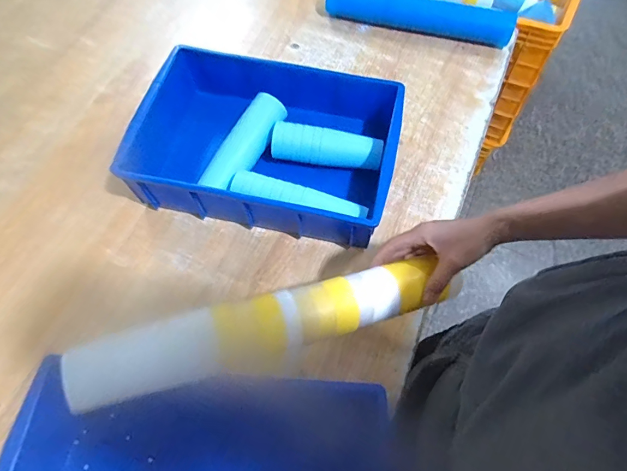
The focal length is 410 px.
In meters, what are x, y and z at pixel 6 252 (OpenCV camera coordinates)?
(-0.476, 0.027, 0.657)

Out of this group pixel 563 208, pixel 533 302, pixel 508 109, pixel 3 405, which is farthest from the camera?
pixel 508 109

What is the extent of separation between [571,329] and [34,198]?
0.778 m

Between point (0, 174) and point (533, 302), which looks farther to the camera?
point (0, 174)

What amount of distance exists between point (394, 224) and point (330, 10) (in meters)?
0.524

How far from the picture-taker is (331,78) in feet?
2.285

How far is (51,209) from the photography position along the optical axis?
0.687m

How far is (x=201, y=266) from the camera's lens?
65.1 cm

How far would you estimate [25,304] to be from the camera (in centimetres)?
62.5

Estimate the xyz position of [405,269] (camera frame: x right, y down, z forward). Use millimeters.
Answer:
(111, 41, 479)

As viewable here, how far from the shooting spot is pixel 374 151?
2.219 feet

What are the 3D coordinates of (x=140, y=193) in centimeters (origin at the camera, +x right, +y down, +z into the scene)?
(-27.4, -6.6, 66.1)

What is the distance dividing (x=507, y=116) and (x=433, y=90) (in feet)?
1.491

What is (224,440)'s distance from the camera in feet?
1.823

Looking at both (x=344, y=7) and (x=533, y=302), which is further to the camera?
(x=344, y=7)

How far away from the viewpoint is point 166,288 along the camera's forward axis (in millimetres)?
632

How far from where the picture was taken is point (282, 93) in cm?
75.9

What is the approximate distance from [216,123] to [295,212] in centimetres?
27.2

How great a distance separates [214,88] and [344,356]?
1.764ft

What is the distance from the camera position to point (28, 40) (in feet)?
2.953

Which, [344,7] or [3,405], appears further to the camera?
[344,7]

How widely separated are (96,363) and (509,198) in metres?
1.575

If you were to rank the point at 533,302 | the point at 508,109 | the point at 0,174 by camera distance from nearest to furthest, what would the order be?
the point at 533,302 → the point at 0,174 → the point at 508,109
